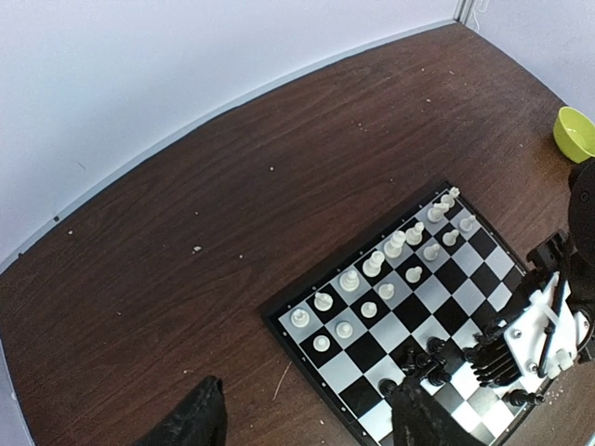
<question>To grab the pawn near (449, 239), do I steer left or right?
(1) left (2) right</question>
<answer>(2) right</answer>
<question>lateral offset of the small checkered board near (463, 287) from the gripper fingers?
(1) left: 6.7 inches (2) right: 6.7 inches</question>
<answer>(2) right: 6.7 inches</answer>
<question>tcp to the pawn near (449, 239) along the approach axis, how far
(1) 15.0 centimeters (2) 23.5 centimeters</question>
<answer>(2) 23.5 centimeters</answer>
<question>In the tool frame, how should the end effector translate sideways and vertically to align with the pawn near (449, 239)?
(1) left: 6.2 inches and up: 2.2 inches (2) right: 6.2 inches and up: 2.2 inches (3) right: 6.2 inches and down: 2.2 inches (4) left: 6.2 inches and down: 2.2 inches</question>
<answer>(3) right: 6.2 inches and down: 2.2 inches</answer>
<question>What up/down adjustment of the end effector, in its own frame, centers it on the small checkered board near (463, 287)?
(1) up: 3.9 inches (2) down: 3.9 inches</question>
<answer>(2) down: 3.9 inches</answer>
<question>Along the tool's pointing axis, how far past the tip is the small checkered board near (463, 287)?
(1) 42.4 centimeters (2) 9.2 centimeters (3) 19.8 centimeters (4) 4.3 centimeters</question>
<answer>(3) 19.8 centimeters</answer>
